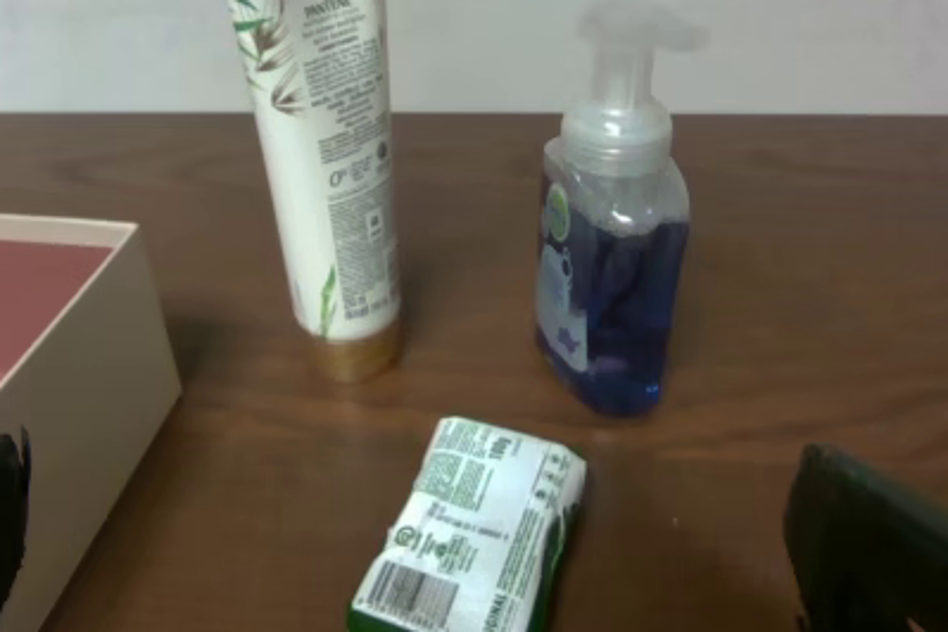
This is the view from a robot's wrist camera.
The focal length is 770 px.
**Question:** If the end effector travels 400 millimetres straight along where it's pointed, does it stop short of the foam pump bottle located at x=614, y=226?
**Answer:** no

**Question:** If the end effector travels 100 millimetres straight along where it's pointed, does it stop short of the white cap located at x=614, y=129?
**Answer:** yes

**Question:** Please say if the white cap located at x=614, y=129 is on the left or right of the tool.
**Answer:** right

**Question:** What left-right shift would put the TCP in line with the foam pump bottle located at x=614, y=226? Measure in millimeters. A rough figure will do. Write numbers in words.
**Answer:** seventy-seven millimetres right

